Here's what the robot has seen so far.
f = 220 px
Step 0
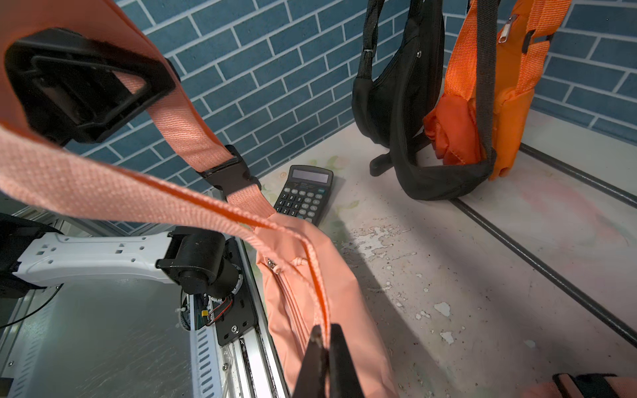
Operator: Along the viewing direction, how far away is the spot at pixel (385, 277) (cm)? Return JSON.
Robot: {"value_cm": 37.7}
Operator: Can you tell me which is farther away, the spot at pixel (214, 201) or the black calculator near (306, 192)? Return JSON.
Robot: {"value": "black calculator near (306, 192)"}
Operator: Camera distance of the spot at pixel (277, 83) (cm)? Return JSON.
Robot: {"value_cm": 55.0}
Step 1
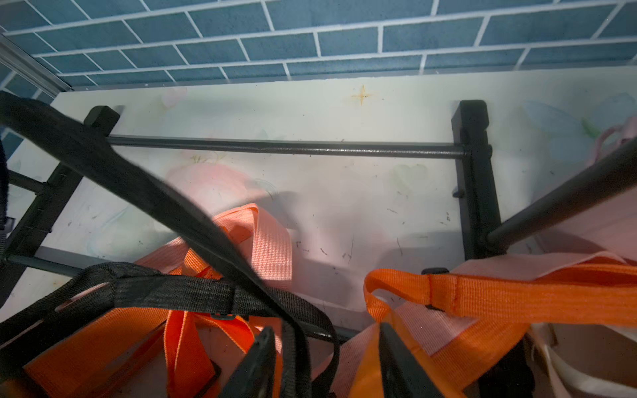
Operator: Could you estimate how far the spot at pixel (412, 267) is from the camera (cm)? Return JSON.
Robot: {"value_cm": 22.0}
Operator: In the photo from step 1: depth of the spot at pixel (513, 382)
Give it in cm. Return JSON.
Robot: {"value_cm": 15.3}
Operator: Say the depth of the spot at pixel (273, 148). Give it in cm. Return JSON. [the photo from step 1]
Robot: {"value_cm": 30.3}
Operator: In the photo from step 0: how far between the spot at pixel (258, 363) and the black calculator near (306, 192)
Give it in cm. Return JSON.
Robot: {"value_cm": 30.6}
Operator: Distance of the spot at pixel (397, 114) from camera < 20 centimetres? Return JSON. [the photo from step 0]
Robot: {"value": false}
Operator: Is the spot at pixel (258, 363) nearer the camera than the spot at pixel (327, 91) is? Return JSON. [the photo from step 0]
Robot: {"value": true}
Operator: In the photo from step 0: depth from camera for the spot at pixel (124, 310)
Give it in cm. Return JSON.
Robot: {"value_cm": 46.8}
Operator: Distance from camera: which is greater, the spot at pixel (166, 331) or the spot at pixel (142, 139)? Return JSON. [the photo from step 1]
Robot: {"value": "spot at pixel (142, 139)"}
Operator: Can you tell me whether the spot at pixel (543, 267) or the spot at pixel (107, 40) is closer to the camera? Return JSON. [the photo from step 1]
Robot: {"value": "spot at pixel (543, 267)"}
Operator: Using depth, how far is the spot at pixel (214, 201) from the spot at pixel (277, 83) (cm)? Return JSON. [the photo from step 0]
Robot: {"value_cm": 54.8}
